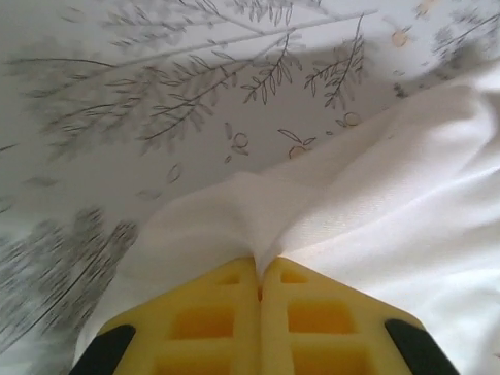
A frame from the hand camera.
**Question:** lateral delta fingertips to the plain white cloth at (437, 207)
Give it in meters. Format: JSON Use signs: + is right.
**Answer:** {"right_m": 0.074}

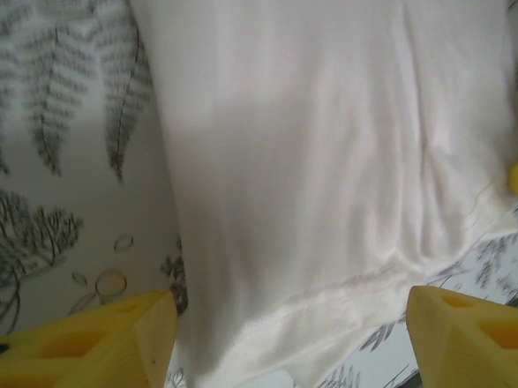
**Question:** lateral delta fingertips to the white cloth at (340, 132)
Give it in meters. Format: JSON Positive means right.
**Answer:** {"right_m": 0.023}

